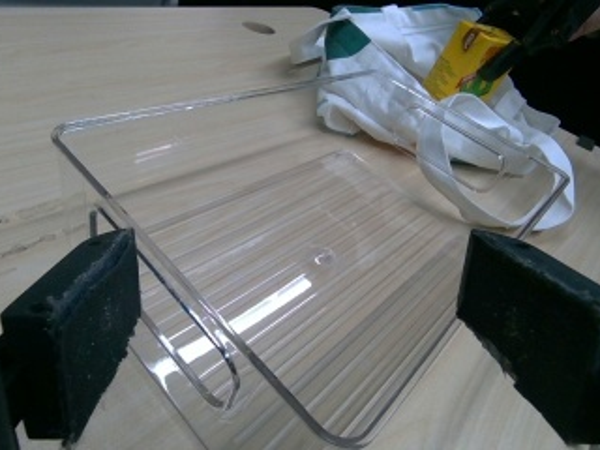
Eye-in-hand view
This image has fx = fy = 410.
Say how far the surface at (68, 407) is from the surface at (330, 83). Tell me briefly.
They're about 37.7 centimeters apart.
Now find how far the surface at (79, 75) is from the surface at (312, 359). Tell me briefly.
Approximately 31.0 centimeters.
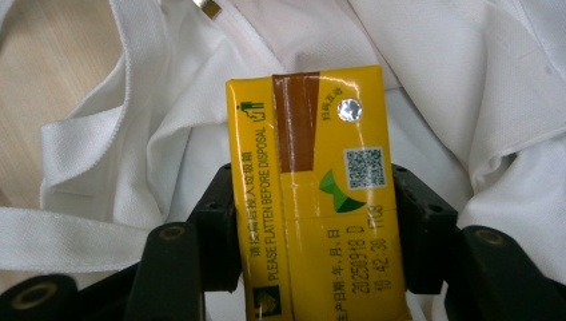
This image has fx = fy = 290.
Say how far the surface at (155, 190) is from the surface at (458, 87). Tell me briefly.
They're about 17.3 centimeters apart.
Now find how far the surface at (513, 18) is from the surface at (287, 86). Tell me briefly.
Approximately 15.4 centimeters.
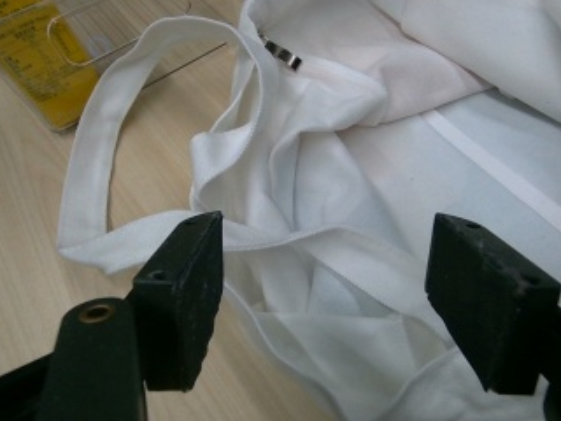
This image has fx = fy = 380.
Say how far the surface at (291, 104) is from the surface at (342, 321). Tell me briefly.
They're about 13.4 centimeters apart.
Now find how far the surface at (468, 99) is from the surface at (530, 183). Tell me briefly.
Approximately 6.9 centimeters.
